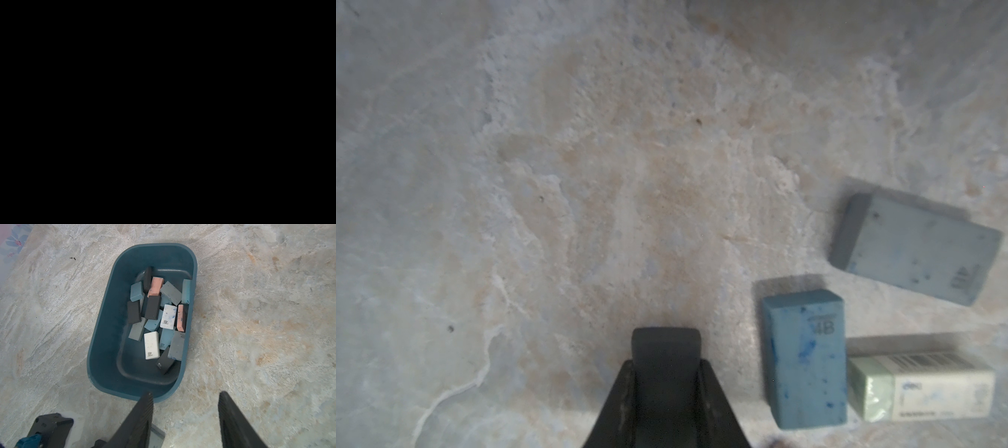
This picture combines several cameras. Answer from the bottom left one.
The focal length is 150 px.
(1) How far am I from the teal box at [108, 331], measured at the fingertips?
Solution: 23.2 cm
